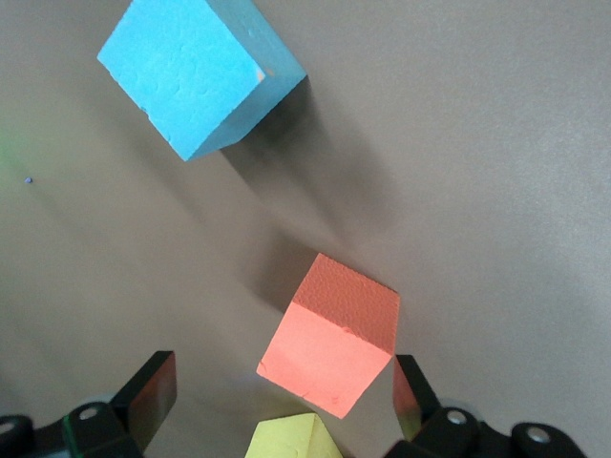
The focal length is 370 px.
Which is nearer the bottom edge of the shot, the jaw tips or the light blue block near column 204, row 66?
the jaw tips
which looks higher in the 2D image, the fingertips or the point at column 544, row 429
the fingertips
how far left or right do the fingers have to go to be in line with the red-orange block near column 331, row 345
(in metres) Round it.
right by 0.02 m
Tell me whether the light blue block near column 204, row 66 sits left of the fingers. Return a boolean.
true
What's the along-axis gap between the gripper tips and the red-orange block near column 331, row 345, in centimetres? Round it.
3 cm
